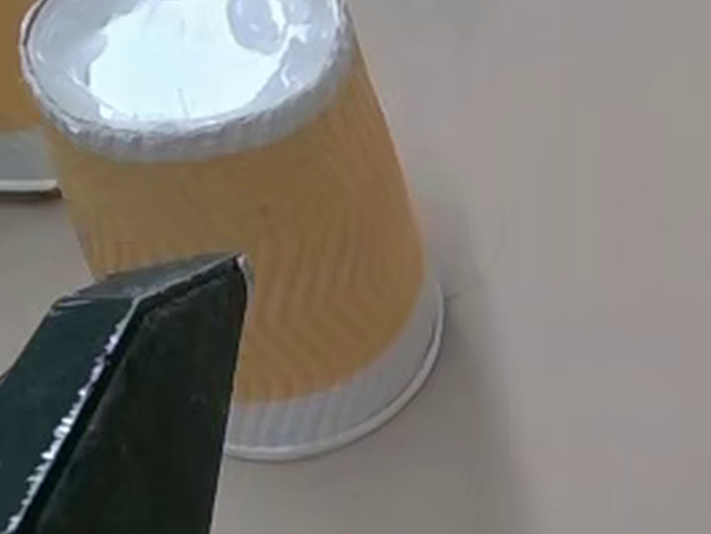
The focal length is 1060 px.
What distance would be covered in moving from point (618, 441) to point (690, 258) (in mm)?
50

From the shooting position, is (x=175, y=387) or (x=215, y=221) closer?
(x=175, y=387)

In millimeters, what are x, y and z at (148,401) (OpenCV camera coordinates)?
(-14, 9, 77)

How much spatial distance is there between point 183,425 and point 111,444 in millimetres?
14

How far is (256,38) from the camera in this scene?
0.579 feet

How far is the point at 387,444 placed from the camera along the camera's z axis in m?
0.216

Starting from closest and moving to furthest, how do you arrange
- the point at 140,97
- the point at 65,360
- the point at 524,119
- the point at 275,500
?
the point at 65,360
the point at 140,97
the point at 275,500
the point at 524,119

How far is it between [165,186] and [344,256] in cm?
3.7

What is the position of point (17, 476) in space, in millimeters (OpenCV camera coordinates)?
(-19, 12, 65)

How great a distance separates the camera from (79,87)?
0.576 ft

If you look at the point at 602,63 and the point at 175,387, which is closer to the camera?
the point at 175,387

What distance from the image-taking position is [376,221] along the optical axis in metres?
0.198

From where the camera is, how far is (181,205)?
6.97 inches

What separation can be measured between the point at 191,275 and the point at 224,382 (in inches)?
0.44

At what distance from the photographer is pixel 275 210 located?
0.180 meters

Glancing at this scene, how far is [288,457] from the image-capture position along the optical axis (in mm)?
217

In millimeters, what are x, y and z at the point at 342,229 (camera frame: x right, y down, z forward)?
(-2, -7, 191)

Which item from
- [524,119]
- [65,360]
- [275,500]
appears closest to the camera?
[65,360]

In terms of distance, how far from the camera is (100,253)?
195mm

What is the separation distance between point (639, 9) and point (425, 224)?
0.311 ft

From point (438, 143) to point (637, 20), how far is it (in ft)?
0.230

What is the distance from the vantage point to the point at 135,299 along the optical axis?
0.081 meters

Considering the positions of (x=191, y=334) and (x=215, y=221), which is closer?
(x=191, y=334)
